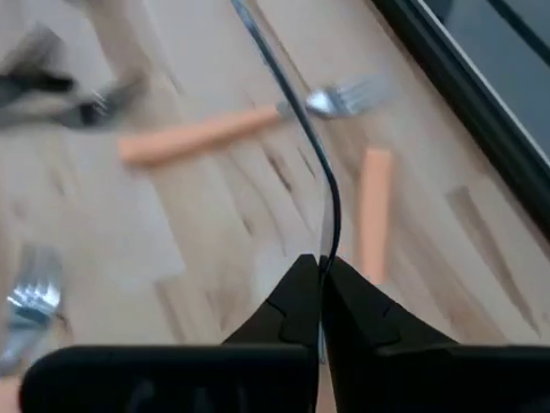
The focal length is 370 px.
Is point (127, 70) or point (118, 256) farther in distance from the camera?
point (127, 70)

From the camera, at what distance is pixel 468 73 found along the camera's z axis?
0.978ft

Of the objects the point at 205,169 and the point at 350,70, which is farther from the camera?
the point at 350,70

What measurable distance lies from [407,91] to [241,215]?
0.174 m

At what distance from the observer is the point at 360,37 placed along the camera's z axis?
1.056 feet

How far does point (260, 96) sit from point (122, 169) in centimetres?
11.6

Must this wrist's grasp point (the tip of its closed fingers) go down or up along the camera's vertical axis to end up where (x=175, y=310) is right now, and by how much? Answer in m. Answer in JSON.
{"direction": "down", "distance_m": 0.043}

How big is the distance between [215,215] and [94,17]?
0.203 metres

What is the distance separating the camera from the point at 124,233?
0.778ft

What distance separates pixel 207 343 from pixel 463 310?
0.162m

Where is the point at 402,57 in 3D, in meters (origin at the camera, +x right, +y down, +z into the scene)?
(0.110, -0.128, 0.316)

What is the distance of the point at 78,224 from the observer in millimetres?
237

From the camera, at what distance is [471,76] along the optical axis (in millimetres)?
298

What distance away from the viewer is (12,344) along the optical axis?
20.6 centimetres

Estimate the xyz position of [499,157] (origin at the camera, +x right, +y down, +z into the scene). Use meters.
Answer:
(0.169, -0.037, 0.275)

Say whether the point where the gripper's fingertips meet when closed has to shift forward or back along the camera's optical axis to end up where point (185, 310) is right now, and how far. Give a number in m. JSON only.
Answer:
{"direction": "forward", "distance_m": 0.113}

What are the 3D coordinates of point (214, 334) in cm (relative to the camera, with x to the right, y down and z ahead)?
(-3.5, 7.5, 21.8)

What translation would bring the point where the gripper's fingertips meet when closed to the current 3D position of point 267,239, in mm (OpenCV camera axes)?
(-17, 3, 134)

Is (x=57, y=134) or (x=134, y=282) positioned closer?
(x=134, y=282)

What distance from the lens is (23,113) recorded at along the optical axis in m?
0.264

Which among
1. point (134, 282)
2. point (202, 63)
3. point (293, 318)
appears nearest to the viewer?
point (293, 318)

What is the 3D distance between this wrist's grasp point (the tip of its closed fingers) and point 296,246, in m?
0.134

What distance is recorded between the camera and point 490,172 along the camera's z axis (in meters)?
0.277

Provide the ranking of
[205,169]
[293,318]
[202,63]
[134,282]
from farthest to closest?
[202,63] > [205,169] > [134,282] > [293,318]

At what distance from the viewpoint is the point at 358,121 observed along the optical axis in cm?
28.6

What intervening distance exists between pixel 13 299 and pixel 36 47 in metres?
0.195

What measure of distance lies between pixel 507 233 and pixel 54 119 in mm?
331
